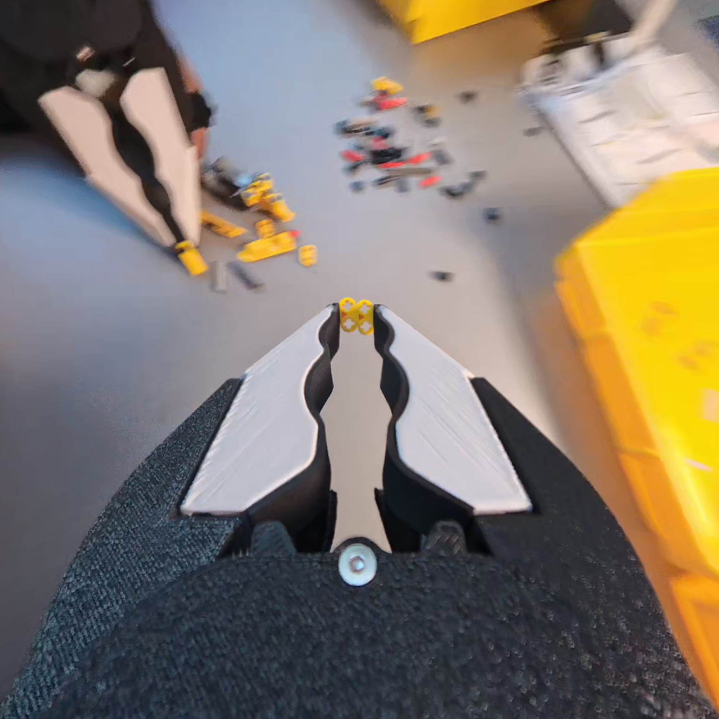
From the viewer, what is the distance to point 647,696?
4.2 centimetres

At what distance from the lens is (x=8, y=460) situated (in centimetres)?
21.0

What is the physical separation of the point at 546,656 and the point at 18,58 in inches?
12.24

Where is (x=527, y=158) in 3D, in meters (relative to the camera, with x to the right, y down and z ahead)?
(0.154, -0.186, 0.302)

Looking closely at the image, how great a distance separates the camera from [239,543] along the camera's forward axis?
62mm

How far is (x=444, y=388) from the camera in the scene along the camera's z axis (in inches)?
3.60

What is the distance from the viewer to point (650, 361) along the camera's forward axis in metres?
0.26

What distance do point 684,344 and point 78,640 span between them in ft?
1.20

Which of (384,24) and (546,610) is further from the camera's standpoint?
(384,24)

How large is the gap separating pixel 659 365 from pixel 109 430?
1.272ft

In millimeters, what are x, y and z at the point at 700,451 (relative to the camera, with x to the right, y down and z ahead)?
(241, 63, 243)

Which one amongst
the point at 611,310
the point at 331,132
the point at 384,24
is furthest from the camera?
the point at 384,24

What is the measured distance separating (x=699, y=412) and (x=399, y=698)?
1.053ft

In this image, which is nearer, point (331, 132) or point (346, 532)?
point (346, 532)

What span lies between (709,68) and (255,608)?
0.62 metres

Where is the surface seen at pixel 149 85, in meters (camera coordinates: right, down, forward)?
(-0.124, -0.163, 0.195)

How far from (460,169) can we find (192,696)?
34.4 cm

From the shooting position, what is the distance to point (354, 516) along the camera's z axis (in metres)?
0.22

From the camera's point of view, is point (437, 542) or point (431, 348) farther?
point (431, 348)

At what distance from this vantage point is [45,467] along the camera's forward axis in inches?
8.28

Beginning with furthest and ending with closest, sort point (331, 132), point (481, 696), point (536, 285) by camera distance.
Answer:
point (331, 132) > point (536, 285) > point (481, 696)

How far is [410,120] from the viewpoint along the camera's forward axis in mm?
301

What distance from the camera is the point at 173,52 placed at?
19.2 cm
